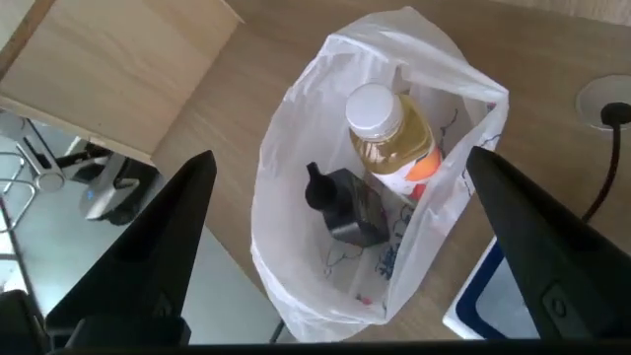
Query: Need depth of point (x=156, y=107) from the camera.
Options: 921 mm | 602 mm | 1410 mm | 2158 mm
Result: 602 mm
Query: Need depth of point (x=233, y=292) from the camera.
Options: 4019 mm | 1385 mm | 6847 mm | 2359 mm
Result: 1385 mm
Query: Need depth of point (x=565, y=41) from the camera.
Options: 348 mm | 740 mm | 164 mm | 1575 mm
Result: 348 mm
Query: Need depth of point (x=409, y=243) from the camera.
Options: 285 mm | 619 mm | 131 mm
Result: 285 mm
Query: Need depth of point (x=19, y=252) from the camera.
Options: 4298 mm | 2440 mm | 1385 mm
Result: 2440 mm
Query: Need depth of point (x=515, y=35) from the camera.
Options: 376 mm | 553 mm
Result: 376 mm
